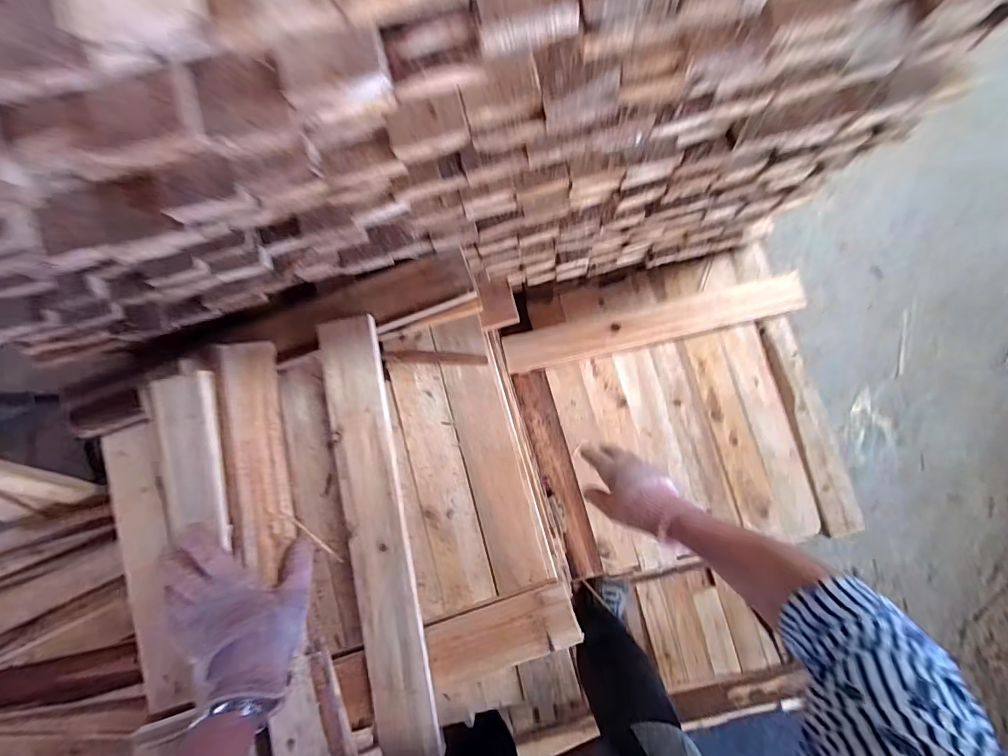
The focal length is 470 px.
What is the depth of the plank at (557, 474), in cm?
82.3
